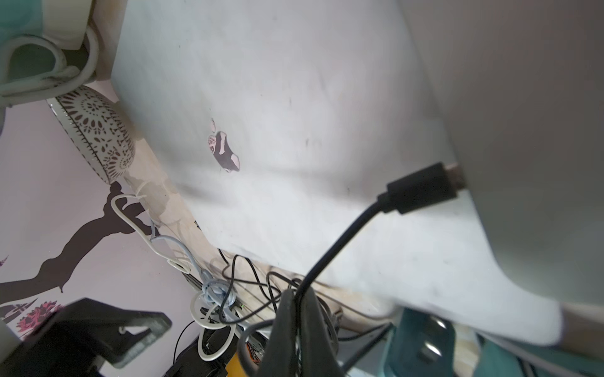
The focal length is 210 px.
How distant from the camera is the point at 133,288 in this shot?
58.9cm

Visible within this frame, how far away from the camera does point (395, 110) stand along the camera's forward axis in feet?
0.244

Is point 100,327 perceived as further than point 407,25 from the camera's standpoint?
Yes

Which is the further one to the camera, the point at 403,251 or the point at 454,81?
the point at 403,251

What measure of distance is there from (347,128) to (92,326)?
24.3 cm

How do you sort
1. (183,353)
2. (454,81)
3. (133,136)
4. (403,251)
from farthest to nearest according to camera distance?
(183,353), (133,136), (403,251), (454,81)

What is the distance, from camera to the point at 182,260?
0.556 metres

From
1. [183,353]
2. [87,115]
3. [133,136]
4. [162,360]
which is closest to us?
[87,115]

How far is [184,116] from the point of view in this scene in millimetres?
164

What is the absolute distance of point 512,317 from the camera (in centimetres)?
8.4

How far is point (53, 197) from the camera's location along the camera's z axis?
0.470 metres

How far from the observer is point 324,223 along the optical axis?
0.409 feet

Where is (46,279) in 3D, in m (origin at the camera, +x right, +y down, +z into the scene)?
(-0.552, 0.201, 0.468)

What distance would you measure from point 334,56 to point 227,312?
450mm

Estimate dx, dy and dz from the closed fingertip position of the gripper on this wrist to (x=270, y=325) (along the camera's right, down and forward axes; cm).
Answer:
(-2.9, 9.9, 14.2)

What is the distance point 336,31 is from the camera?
0.073 m

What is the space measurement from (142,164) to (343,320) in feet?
1.223

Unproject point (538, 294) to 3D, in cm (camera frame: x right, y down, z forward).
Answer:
(8.7, 3.8, 7.6)

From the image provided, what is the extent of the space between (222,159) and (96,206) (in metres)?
0.577

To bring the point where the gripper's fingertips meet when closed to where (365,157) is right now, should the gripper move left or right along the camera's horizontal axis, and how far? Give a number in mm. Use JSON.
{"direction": "right", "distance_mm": 29}

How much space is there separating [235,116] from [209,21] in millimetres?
44

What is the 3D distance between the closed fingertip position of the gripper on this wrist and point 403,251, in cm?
5.5

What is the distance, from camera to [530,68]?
0.052 m

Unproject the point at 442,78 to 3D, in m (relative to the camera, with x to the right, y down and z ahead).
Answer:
(0.044, -0.029, 0.063)

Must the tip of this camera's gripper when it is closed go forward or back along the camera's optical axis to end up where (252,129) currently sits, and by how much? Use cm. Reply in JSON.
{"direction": "forward", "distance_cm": 2.8}

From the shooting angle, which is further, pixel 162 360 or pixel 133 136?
pixel 162 360

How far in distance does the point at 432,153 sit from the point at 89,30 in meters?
0.307
